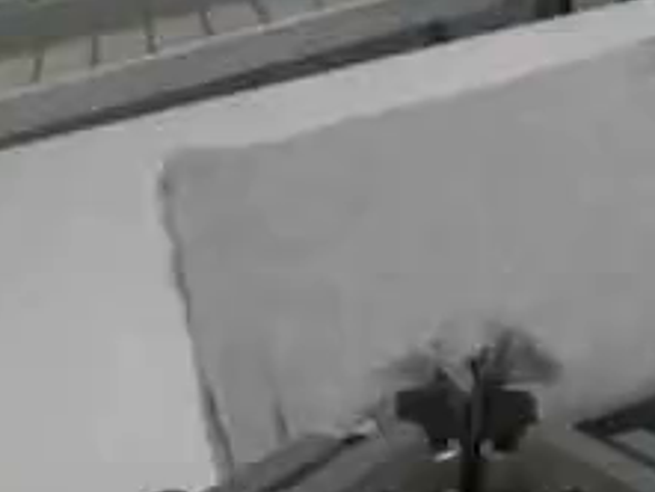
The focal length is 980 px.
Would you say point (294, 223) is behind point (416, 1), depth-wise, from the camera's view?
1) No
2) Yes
1
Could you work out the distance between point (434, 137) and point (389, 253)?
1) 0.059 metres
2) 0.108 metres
2
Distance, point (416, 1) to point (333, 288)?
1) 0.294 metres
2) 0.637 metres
2
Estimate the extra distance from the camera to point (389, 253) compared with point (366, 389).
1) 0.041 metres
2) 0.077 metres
2
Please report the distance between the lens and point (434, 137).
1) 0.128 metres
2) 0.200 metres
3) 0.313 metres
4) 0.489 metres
4
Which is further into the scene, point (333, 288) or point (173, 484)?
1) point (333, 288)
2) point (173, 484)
1
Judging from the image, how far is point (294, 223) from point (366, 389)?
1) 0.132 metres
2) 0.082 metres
1
